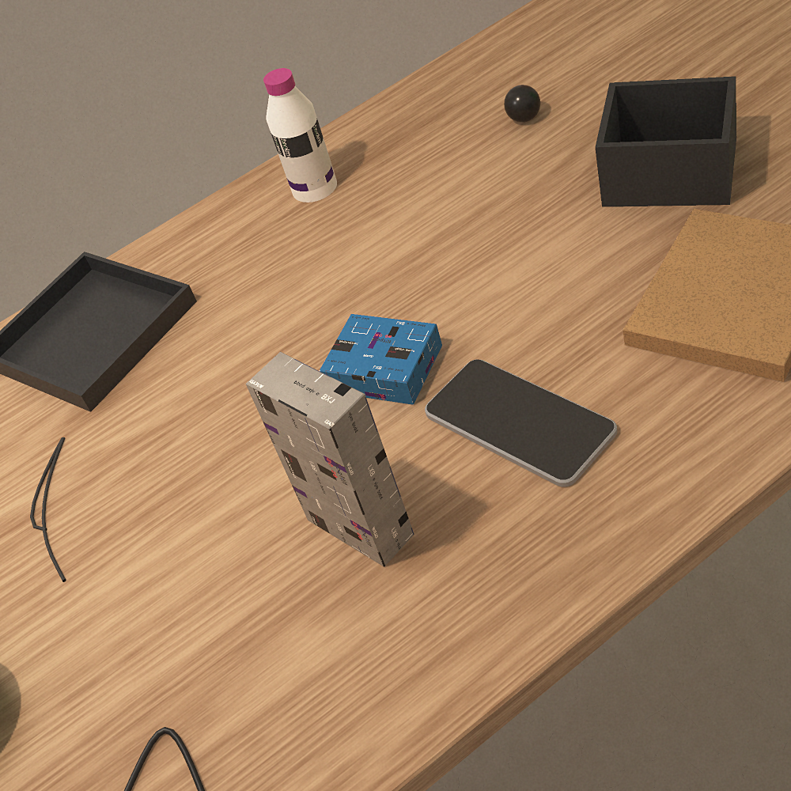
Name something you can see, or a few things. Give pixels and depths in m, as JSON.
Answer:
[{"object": "tray", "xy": [90, 329], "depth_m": 1.199}, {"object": "phone", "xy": [522, 421], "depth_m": 0.978}]

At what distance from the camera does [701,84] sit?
1.141m

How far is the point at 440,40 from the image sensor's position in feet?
9.604

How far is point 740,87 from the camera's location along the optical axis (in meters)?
1.240

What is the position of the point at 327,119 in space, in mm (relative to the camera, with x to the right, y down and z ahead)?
(-164, -663, 2797)

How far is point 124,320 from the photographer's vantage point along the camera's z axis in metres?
1.196

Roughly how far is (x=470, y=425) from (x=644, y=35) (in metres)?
0.613

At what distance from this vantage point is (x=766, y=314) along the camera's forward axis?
0.983 meters

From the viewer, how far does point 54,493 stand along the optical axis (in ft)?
3.458

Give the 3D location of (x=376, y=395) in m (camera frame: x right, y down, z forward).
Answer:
(-0.017, 0.000, 1.040)

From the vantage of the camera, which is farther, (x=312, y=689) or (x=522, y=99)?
(x=522, y=99)

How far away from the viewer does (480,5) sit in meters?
3.003

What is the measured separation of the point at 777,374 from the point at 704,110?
34.0 cm

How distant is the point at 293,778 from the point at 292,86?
2.271 feet

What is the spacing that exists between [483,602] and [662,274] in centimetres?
35.7

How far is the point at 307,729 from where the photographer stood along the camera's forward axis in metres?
0.836

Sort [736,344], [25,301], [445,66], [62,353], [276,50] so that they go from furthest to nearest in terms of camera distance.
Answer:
[276,50]
[25,301]
[445,66]
[62,353]
[736,344]

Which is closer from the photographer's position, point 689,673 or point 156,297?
point 156,297
